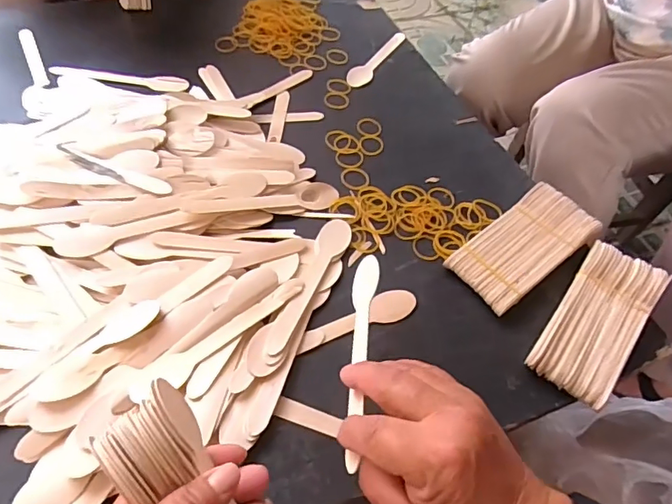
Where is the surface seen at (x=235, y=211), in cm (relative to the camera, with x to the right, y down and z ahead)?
(-9.4, -3.8, 46.0)

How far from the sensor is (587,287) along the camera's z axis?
0.44 meters

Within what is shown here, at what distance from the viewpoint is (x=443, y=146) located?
22.27 inches

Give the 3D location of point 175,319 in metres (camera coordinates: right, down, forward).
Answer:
(-0.124, 0.052, 0.381)

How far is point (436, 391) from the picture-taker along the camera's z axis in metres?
0.26

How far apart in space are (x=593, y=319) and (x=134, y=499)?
0.37 m

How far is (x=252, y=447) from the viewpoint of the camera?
34.5 cm

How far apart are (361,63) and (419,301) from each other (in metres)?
0.36

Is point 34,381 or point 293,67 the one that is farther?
point 293,67

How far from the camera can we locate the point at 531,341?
0.42m

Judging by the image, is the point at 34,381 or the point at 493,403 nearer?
the point at 34,381

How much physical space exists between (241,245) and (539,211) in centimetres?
28.9

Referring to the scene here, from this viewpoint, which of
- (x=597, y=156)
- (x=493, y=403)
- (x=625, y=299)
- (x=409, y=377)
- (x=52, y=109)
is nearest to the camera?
(x=409, y=377)

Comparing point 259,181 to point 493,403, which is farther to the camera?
point 259,181

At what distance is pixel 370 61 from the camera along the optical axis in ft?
2.12

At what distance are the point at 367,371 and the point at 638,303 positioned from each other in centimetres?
28.9

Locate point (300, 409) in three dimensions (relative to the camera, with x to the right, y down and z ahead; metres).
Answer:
(-0.026, 0.117, 0.367)

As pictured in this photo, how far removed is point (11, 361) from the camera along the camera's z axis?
0.36 m

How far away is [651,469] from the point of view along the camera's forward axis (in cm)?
52.4

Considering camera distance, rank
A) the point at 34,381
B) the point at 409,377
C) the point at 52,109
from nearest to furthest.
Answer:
the point at 409,377
the point at 34,381
the point at 52,109

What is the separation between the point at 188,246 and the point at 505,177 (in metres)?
0.34

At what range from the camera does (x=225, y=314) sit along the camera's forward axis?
1.285 feet

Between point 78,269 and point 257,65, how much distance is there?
13.53 inches
